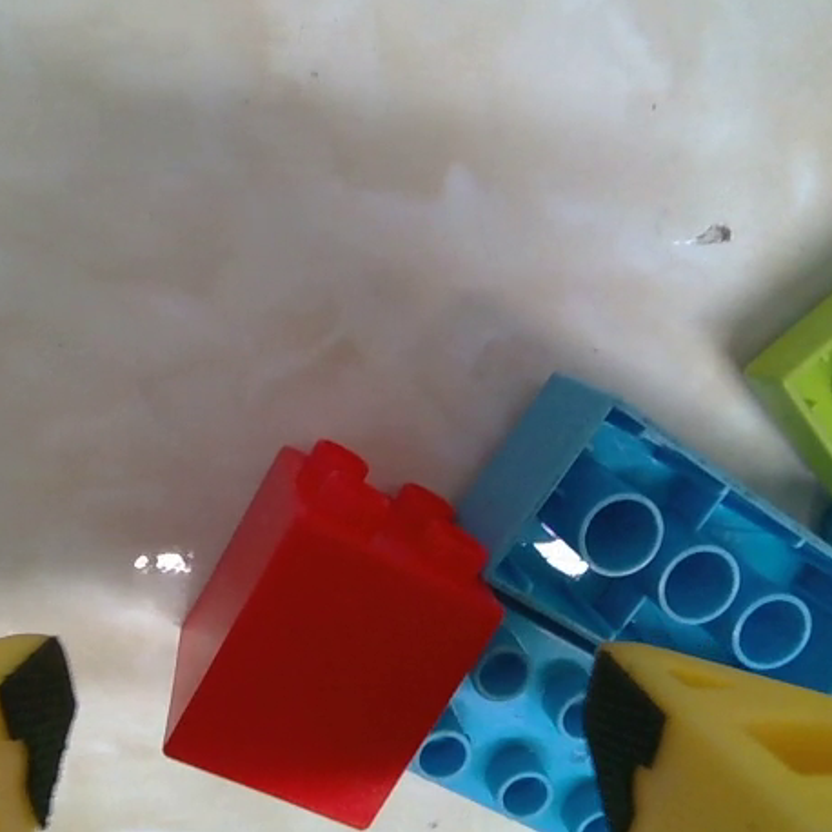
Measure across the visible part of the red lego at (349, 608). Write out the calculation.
Physical span ≈ 5.1 cm
Edge pixels: (250, 787), (418, 485)
Apparent span = √((418 - 250)² + (787 - 485)²) = 346 px
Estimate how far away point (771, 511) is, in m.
0.10
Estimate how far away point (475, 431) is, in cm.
12.0
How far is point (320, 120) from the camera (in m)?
0.11
